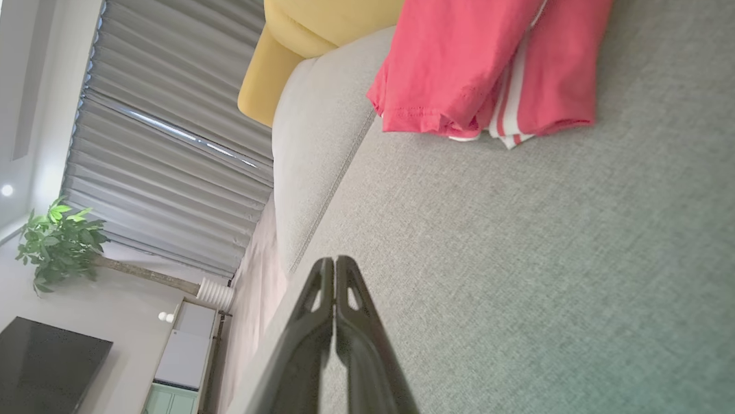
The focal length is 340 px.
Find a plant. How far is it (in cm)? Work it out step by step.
Pixel: (59, 244)
Edges: (51, 205), (70, 278)
Size in pixels = sqrt((70 - 51)^2 + (278 - 205)^2) = 75 px
Actual size ≈ 68.3 cm
Depth = focal length * actual size / size in pixels = 340 * 68.3 / 75 = 309.6 cm
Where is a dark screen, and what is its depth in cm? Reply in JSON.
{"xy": [1, 379], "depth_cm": 206.1}
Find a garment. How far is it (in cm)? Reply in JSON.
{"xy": [487, 48], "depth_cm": 15.8}
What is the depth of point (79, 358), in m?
2.431
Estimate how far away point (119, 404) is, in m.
2.394
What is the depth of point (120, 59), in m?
3.101
